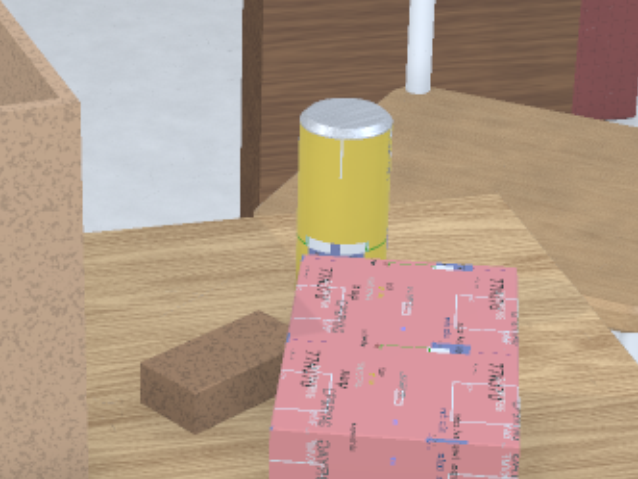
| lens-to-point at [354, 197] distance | 1210 millimeters |
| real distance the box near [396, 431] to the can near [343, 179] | 245 millimeters |
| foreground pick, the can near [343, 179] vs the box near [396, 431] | the box |
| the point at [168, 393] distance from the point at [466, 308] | 174 millimeters |
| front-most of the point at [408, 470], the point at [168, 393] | the point at [408, 470] |
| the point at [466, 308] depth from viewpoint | 1103 millimeters |
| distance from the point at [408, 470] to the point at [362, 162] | 255 millimeters |
